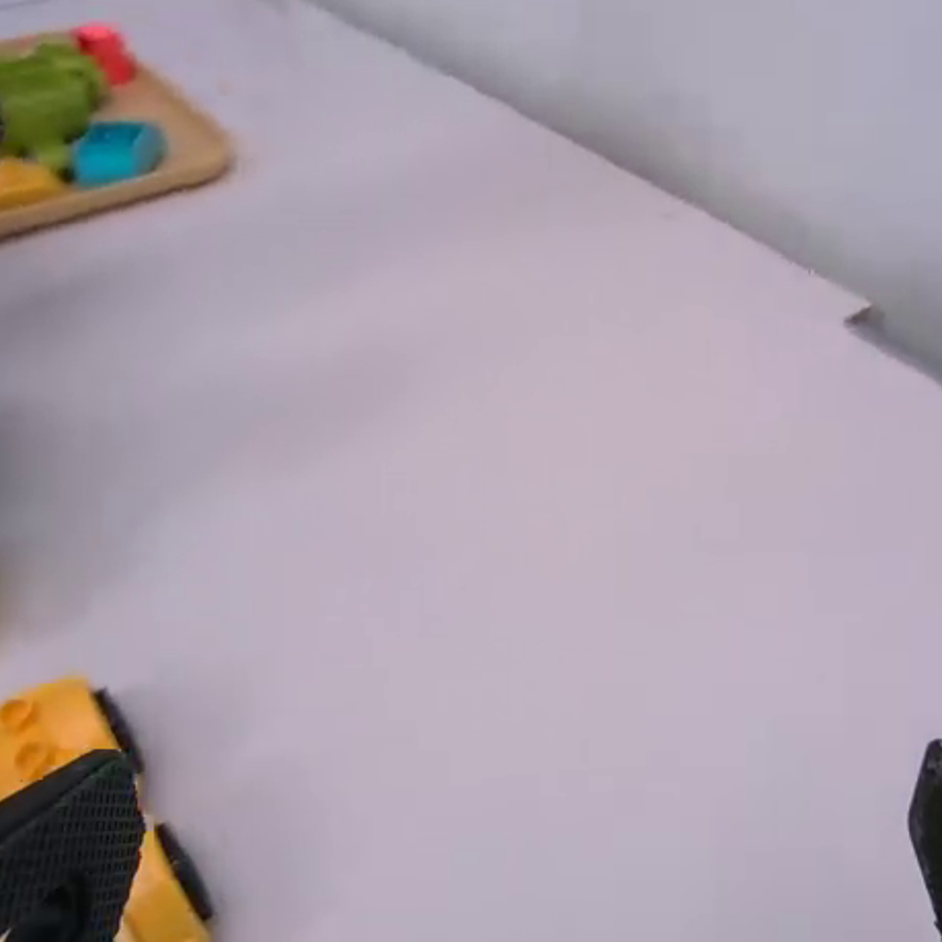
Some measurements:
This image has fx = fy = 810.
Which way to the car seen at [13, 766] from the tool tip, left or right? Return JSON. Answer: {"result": "left"}
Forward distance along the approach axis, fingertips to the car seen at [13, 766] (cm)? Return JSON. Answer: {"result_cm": 8.7}
